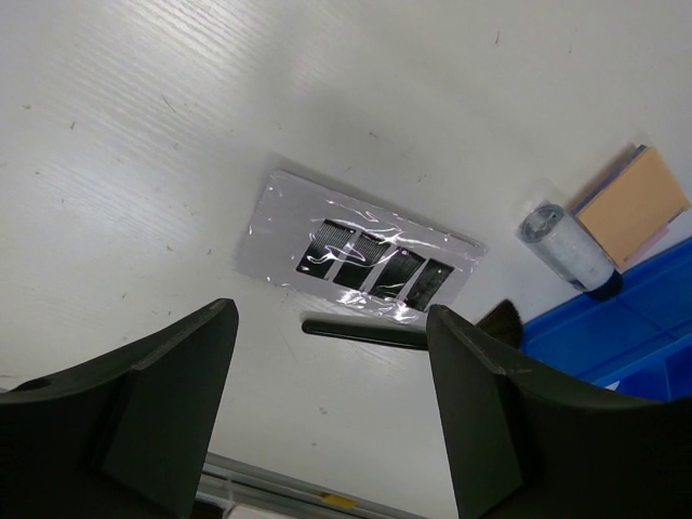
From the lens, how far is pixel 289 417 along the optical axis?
0.365m

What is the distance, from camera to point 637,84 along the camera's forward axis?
290 millimetres

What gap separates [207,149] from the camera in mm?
262

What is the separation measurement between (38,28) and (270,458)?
35.5 centimetres

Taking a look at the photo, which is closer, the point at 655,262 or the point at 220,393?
the point at 220,393

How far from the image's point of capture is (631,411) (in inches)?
1.71

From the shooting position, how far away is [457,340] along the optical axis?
110 mm

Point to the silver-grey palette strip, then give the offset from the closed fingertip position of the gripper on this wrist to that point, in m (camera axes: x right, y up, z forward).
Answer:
[362, 258], offset (0.018, 0.020, 0.160)

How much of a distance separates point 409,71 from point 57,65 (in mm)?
200

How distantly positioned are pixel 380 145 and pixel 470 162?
67 millimetres

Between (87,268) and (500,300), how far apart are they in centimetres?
30.8

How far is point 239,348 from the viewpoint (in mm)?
327

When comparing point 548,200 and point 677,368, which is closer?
point 548,200

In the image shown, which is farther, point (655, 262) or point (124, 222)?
point (655, 262)

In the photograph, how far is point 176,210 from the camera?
275 mm

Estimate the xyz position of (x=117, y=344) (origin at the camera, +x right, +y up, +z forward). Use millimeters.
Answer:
(-167, -59, 309)

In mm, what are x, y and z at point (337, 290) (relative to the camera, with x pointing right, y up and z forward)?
(-6, -20, 318)

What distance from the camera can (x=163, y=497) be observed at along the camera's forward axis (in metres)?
0.094
